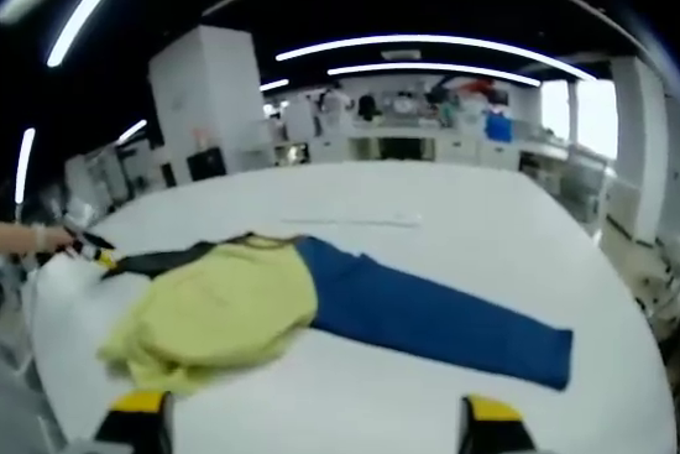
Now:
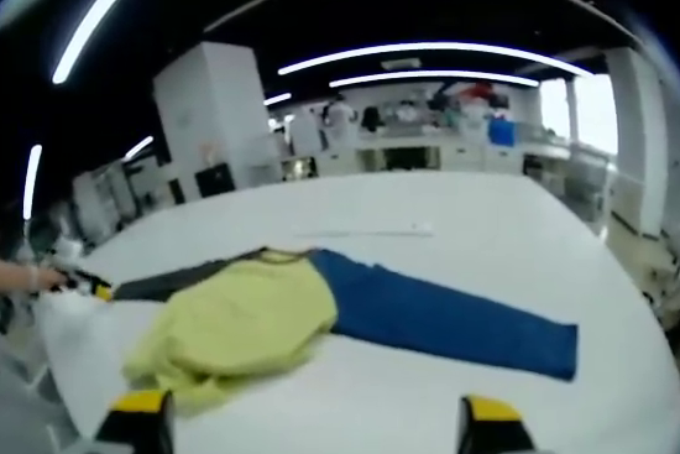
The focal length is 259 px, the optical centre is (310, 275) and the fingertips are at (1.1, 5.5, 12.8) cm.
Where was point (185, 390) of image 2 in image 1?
[156, 378]
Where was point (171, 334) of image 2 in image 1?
[144, 319]
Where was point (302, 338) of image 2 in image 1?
[279, 330]
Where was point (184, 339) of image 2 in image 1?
[156, 325]
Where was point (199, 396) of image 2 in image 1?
[170, 385]
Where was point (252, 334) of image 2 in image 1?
[228, 323]
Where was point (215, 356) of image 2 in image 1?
[187, 345]
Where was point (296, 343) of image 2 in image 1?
[272, 335]
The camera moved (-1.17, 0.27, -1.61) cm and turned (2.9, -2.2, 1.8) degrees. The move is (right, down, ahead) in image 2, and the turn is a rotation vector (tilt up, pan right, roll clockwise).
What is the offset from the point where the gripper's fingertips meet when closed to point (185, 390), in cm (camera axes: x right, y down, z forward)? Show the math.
In image 1: (156, 378)
Lens distortion: too large to triangulate
Depth ~ 24.9 cm
Right of the camera ~ -14.3 cm
Down from the camera ~ 13.0 cm
Offset = (right, down, depth) - fingertips = (-14.3, 13.0, 24.9) - (1.1, 5.5, 12.8) = (-15.4, 7.5, 12.1) cm
Would the fingertips close on that exact spot? no
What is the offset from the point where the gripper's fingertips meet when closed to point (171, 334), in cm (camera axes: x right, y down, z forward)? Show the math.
In image 1: (144, 319)
Lens distortion: too large to triangulate
Depth ~ 27.5 cm
Right of the camera ~ -16.9 cm
Down from the camera ~ 7.1 cm
Offset = (right, down, depth) - fingertips = (-16.9, 7.1, 27.5) - (1.1, 5.5, 12.8) = (-18.0, 1.6, 14.7) cm
Would the fingertips close on that exact spot? no
